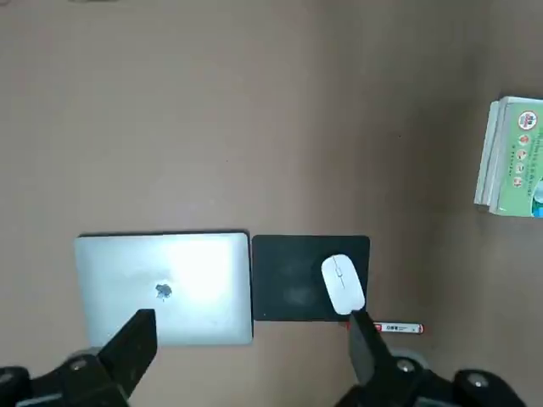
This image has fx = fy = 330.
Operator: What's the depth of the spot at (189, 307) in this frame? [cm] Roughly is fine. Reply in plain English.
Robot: The range from the camera to the spot at (189, 307) is 59 centimeters.
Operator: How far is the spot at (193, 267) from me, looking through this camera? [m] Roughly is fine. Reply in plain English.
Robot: The camera is separated from the spot at (193, 267) by 0.58 meters.
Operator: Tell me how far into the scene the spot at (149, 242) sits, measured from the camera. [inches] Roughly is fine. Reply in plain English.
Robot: Measured from the camera, the spot at (149, 242) is 23 inches away.
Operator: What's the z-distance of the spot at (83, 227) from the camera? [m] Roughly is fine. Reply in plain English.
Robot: The spot at (83, 227) is at a depth of 0.58 meters.
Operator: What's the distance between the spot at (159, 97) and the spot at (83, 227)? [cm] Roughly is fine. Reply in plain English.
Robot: Measured point to point, the spot at (159, 97) and the spot at (83, 227) are 26 centimeters apart.
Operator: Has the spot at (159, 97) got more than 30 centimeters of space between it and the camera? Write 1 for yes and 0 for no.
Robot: 1
